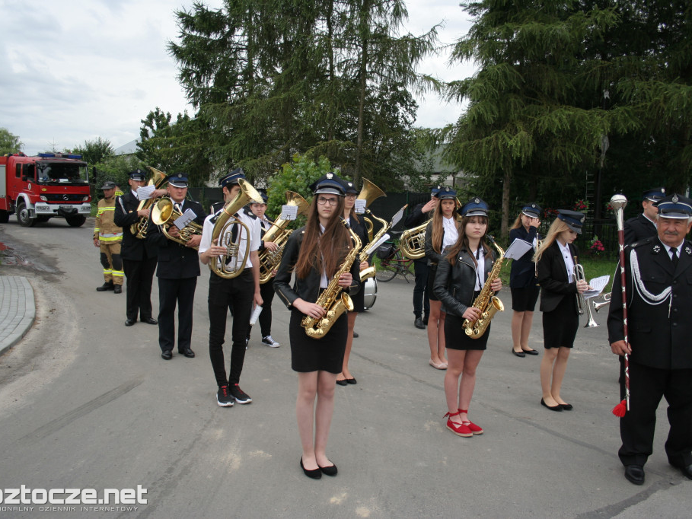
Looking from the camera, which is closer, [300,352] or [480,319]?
[300,352]

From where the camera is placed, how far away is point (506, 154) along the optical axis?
46.3ft

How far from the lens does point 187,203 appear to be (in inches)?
253

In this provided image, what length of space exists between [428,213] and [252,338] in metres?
3.10

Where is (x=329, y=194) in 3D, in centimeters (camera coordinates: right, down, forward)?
(-11, -44, 368)

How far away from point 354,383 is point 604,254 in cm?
1354

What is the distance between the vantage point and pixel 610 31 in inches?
640

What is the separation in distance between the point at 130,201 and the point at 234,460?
527 centimetres

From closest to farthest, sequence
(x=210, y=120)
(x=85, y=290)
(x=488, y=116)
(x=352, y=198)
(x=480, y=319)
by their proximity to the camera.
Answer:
1. (x=480, y=319)
2. (x=352, y=198)
3. (x=85, y=290)
4. (x=488, y=116)
5. (x=210, y=120)

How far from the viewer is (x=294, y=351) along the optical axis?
3717 millimetres

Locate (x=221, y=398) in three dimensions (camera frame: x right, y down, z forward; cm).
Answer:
(-116, 130, 506)

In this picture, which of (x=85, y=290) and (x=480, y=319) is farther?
(x=85, y=290)

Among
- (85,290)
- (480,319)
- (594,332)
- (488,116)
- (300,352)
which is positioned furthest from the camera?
(488,116)

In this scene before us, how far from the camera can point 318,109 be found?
1873 cm

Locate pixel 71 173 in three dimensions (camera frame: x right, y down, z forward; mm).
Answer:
(-11878, -3734, 23609)

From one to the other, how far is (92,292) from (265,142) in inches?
488

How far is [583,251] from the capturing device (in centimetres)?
1719

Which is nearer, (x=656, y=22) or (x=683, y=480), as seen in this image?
(x=683, y=480)

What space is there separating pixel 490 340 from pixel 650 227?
2.69 m

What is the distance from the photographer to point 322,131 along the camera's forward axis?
19.8 m

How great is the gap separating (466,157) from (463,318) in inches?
434

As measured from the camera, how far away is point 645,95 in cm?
1370

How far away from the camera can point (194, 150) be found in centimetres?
2523
